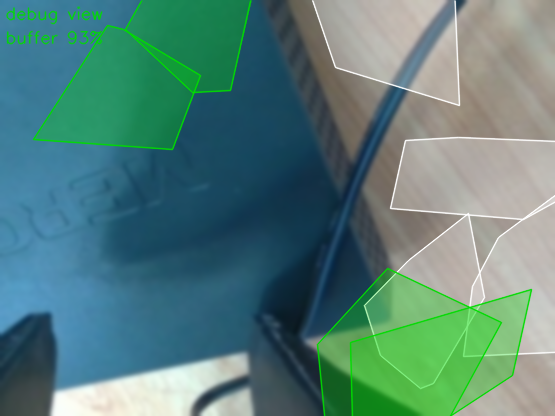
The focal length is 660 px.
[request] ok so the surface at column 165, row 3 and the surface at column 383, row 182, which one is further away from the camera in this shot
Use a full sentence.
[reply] In this photo, of the surface at column 165, row 3 and the surface at column 383, row 182, the more distant one is the surface at column 383, row 182.
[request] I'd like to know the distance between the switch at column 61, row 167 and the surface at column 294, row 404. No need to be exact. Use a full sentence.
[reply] The vector from the switch at column 61, row 167 to the surface at column 294, row 404 has a length of 79 mm.
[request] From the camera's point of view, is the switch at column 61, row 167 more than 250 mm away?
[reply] No.
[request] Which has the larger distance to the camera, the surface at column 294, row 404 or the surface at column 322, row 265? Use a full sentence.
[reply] Between the surface at column 294, row 404 and the surface at column 322, row 265, the one lying at greater depth is the surface at column 322, row 265.
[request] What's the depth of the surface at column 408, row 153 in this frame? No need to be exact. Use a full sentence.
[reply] The distance from the camera to the surface at column 408, row 153 is 162 mm.
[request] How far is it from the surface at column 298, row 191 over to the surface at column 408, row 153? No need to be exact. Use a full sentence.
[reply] The distance from the surface at column 298, row 191 to the surface at column 408, row 153 is 36 mm.
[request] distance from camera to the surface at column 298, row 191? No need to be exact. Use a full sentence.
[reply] The estimated depth of the surface at column 298, row 191 from the camera is 138 mm.
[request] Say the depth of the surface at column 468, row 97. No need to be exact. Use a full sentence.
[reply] Seen from the camera, the surface at column 468, row 97 lies at a depth of 156 mm.
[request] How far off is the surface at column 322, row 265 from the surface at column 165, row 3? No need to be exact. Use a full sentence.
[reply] The distance from the surface at column 165, row 3 to the surface at column 322, row 265 is 61 mm.
